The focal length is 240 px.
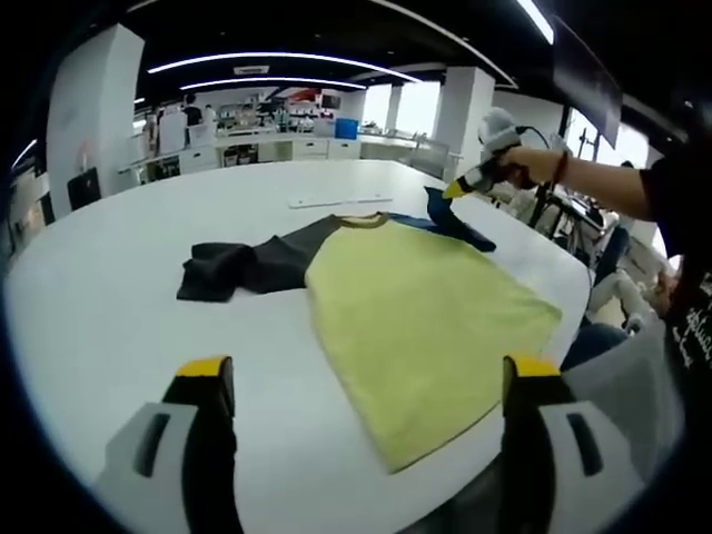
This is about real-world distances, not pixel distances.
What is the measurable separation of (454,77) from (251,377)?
5363mm

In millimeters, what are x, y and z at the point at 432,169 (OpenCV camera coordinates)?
(815, -1131, 2674)

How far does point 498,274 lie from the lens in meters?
0.393

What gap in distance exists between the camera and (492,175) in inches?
12.95

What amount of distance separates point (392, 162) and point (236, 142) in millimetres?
1747

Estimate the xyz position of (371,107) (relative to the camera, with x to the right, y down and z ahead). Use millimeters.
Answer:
(145, -4590, 5945)

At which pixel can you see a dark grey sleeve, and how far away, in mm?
[228,270], 271 mm

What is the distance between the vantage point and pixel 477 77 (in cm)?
307.5

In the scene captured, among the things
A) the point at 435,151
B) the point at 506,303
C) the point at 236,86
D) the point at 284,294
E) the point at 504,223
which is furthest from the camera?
the point at 236,86

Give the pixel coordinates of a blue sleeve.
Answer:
(450, 220)

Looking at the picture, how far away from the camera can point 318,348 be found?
0.754 feet

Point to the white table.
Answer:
[100, 300]

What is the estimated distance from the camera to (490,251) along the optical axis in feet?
1.546

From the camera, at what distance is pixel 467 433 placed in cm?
15.9

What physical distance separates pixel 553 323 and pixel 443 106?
16.676ft

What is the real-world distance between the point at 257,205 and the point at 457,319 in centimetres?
50.0

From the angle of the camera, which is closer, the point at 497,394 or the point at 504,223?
the point at 497,394

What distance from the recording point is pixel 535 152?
26.7cm

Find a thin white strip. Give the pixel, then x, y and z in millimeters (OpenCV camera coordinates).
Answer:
[339, 201], at (-67, -152, 587)

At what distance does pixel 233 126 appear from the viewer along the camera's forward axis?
13.238 feet

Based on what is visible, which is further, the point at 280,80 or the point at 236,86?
the point at 280,80
